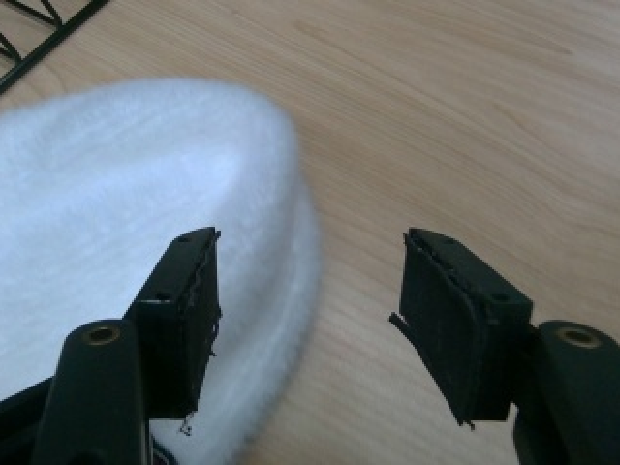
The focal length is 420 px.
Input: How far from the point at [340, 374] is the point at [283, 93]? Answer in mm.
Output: 138 mm
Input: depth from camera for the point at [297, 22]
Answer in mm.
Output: 236 mm
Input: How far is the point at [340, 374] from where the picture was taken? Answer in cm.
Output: 16.1 cm
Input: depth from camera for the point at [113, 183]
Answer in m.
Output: 0.160 m
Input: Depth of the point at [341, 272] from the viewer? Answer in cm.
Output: 17.8 cm
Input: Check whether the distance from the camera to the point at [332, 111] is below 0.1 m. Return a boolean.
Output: False
